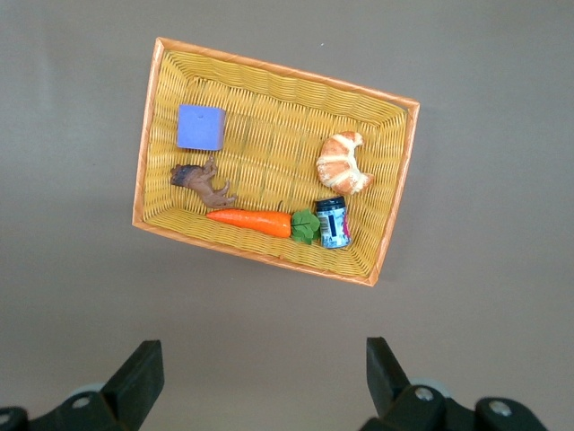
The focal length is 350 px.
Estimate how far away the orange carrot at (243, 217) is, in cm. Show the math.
Real size ≈ 13.3 cm
Opposite edges: (212, 211), (291, 226)
Apparent size = √((291 - 212)² + (226 - 211)²) = 80 px
Depth = focal length × real size / apparent size = 350 × 13.3 / 80 = 58.2 cm
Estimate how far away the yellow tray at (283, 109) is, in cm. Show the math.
Real size ≈ 39.1 cm
Opposite edges: (141, 133), (401, 194)
Apparent size = √((401 - 141)² + (194 - 133)²) = 267 px
Depth = focal length × real size / apparent size = 350 × 39.1 / 267 = 51.3 cm
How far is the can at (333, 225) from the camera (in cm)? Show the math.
Real size ≈ 7.5 cm
Opposite edges: (329, 199), (337, 247)
Apparent size = √((337 - 329)² + (247 - 199)²) = 49 px
Depth = focal length × real size / apparent size = 350 × 7.5 / 49 = 53.6 cm
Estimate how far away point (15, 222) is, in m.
0.596
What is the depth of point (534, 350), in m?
0.602
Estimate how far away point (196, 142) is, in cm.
51.6
